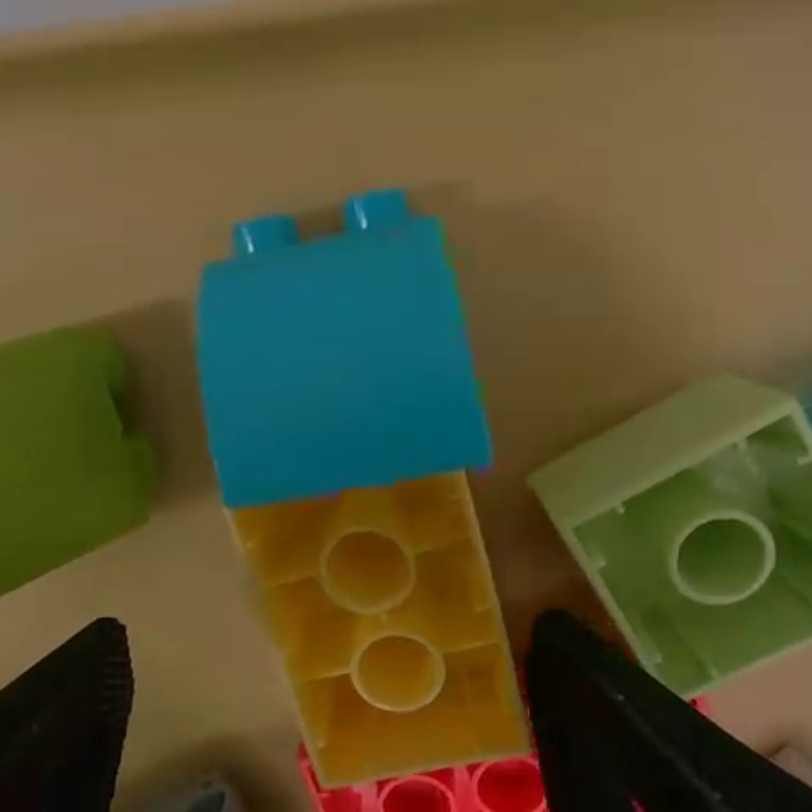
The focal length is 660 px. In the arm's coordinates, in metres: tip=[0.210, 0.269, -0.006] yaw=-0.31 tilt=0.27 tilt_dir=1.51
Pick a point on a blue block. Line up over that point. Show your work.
Blue block: pixel (334, 354)
Where the gripper would land: (332, 639)
Error right in the picture ≈ 0.001 m
Error up in the picture ≈ 0.043 m
Picture right, in the arm's axes = (cos(yaw), sin(yaw)) = (cos(-0.31), sin(-0.31)) = (0.952, -0.305)
Picture up, in the arm's axes = (-sin(yaw), cos(yaw)) = (0.305, 0.952)
Move = error right · picture right + error up · picture up = 0.001 · (0.952, -0.305) + 0.043 · (0.305, 0.952) = (0.014, 0.041) m
Goal = tip + move = (0.210, 0.269) + (0.014, 0.041) = (0.224, 0.310) m
Distance to move = √(0.014² + 0.041²) = 0.043 m
Lined up before the move (within 0.02 m)? 0.043 ≥ 0.02, so no
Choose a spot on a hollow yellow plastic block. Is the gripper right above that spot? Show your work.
Hollow yellow plastic block: pixel (383, 613)
Where the gripper would land: (332, 639)
Error right in the picture ≈ 0.007 m
Error up in the picture ≈ 0.005 m
Picture right, in the arm's axes = (cos(yaw), sin(yaw)) = (cos(-0.31), sin(-0.31)) = (0.952, -0.305)
Picture up, in the arm's axes = (-sin(yaw), cos(yaw)) = (0.305, 0.952)
Move = error right · picture right + error up · picture up = 0.007 · (0.952, -0.305) + 0.005 · (0.305, 0.952) = (0.008, 0.003) m
Goal = tip + move = (0.210, 0.269) + (0.008, 0.003) = (0.218, 0.272) m
Distance to move = √(0.008² + 0.003²) = 0.009 m
Lined up (within 0.02 m)? 0.009 < 0.02, so yes
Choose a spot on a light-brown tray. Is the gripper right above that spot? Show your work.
Light-brown tray: pixel (635, 168)
Where the gripper would land: (332, 639)
Error right in the picture ≈ 0.045 m
Error up in the picture ≈ 0.069 m
Picture right, in the arm's axes = (cos(yaw), sin(yaw)) = (cos(-0.31), sin(-0.31)) = (0.952, -0.305)
Picture up, in the arm's axes = (-sin(yaw), cos(yaw)) = (0.305, 0.952)
Move = error right · picture right + error up · picture up = 0.045 · (0.952, -0.305) + 0.069 · (0.305, 0.952) = (0.064, 0.052) m
Goal = tip + move = (0.210, 0.269) + (0.064, 0.052) = (0.274, 0.321) m
Distance to move = √(0.064² + 0.052²) = 0.082 m
Lined up (within 0.02 m)? 0.082 ≥ 0.02, so no
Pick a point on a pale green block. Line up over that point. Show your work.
Pale green block: pixel (702, 515)
Where the gripper would land: (332, 639)
Error right in the picture ≈ 0.050 m
Error up in the picture ≈ 0.021 m
Picture right, in the arm's axes = (cos(yaw), sin(yaw)) = (cos(-0.31), sin(-0.31)) = (0.952, -0.305)
Picture up, in the arm's axes = (-sin(yaw), cos(yaw)) = (0.305, 0.952)
Move = error right · picture right + error up · picture up = 0.050 · (0.952, -0.305) + 0.021 · (0.305, 0.952) = (0.054, 0.005) m
Goal = tip + move = (0.210, 0.269) + (0.054, 0.005) = (0.264, 0.274) m
Distance to move = √(0.054² + 0.005²) = 0.054 m
Lined up before the move (within 0.02 m)? 0.054 ≥ 0.02, so no
